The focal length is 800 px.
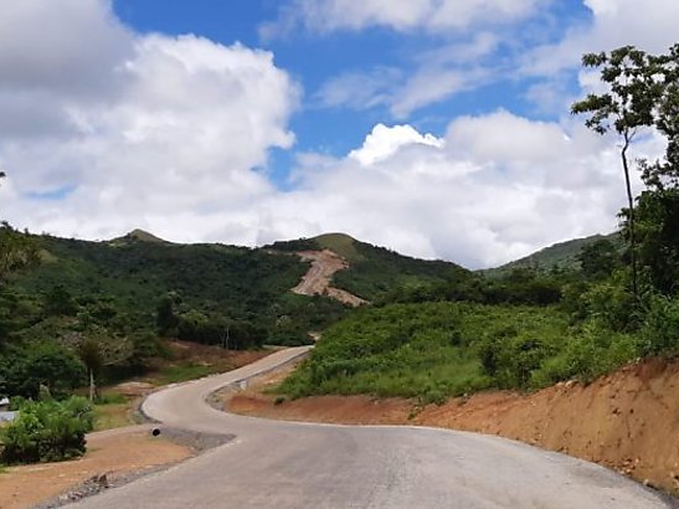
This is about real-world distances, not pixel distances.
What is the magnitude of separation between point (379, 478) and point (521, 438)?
10.2 m

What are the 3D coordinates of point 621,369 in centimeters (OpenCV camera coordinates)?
(644, 262, 1823)

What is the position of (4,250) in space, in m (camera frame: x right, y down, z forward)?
(-17.26, -0.22, 41.02)

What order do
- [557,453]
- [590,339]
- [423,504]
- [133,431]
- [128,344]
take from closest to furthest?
1. [423,504]
2. [557,453]
3. [590,339]
4. [133,431]
5. [128,344]

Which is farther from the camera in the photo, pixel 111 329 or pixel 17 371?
pixel 111 329

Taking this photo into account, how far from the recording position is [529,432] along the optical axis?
71.6ft

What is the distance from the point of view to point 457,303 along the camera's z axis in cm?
6665

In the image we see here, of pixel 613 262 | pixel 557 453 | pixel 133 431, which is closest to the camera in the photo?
pixel 557 453

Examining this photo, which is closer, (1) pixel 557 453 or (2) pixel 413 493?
(2) pixel 413 493

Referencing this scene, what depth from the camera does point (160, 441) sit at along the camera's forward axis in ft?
101

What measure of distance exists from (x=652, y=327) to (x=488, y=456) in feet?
14.7

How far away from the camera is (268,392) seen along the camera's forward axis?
51021 millimetres

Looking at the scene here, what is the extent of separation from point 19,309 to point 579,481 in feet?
157

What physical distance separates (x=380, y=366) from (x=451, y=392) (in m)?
11.5

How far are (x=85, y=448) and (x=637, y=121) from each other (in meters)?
20.3

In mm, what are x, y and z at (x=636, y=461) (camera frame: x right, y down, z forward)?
(5260, 3665, 14153)

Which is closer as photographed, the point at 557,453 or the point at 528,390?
the point at 557,453

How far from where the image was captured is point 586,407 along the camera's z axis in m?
18.7

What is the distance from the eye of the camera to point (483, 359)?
33.9 m

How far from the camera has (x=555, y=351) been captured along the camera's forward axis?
29.4 metres

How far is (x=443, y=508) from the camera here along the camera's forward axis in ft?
32.6

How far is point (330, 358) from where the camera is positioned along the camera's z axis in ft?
172

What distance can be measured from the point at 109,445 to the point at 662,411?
2185 cm
